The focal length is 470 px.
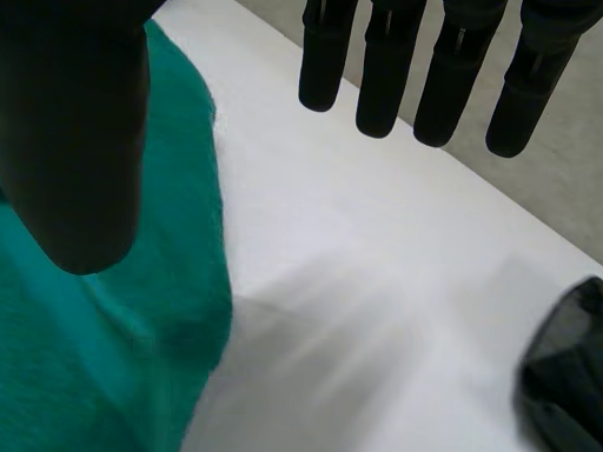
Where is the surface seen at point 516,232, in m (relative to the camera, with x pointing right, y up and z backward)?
(0.244, -0.007, -0.518)

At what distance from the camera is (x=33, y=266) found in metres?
0.218

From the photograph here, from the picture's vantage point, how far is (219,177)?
1.144ft

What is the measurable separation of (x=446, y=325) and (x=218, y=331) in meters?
0.169

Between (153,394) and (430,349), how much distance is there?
17.6 centimetres

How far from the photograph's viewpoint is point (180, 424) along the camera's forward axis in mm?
188

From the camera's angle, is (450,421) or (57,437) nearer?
(57,437)

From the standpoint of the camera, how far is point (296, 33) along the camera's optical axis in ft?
2.347

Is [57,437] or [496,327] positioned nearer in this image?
[57,437]

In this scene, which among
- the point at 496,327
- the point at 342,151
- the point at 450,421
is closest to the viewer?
the point at 450,421

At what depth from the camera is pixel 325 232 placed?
13.72 inches

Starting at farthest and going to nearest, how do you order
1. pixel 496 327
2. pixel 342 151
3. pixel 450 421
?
pixel 342 151, pixel 496 327, pixel 450 421

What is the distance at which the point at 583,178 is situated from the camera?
574 millimetres

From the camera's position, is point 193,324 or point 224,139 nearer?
point 193,324

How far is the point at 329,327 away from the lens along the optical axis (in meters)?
0.270

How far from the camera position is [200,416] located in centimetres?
20.3

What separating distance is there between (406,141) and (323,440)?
0.427 metres

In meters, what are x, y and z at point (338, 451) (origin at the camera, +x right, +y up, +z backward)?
(0.018, -0.107, -0.215)

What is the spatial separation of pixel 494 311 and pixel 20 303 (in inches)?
12.54

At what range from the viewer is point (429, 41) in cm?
60.2

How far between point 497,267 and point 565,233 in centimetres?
25.2

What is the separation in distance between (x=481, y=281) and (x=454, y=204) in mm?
124

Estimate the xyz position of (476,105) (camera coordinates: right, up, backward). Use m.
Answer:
(0.231, 0.159, -0.608)
